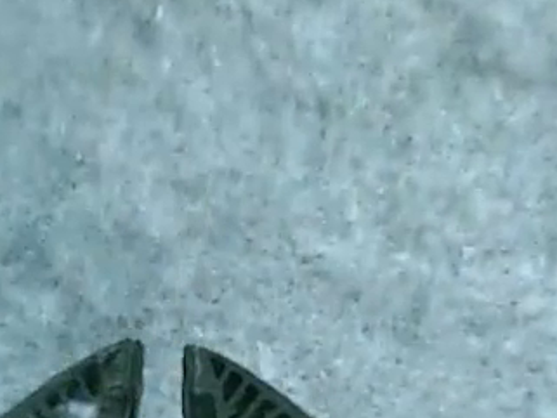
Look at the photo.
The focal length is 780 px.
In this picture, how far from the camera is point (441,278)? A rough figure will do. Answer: 14 cm or so.
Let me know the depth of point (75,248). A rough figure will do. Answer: About 13 cm from the camera.
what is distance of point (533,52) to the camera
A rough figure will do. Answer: The depth is 15 cm.
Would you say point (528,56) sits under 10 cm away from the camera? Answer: No.
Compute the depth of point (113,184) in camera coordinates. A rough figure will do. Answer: Somewhere near 13 cm.
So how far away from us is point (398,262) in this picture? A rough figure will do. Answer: Estimated at 14 cm.
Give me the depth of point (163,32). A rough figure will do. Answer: 14 cm from the camera.
